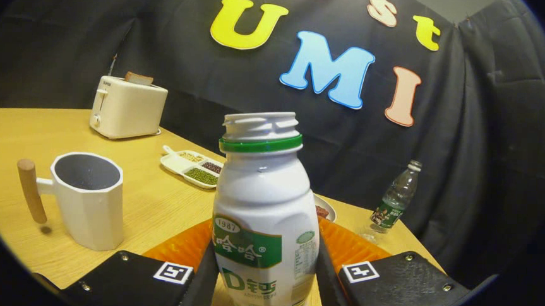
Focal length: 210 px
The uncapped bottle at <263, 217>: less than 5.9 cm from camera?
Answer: no
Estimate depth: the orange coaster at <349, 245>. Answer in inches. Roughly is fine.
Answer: roughly 4 in
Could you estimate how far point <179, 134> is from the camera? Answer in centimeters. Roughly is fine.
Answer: roughly 74 cm
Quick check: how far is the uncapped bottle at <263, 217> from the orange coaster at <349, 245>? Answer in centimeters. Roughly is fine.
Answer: roughly 6 cm
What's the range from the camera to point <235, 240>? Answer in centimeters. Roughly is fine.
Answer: roughly 9 cm
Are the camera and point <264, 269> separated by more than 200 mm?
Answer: no
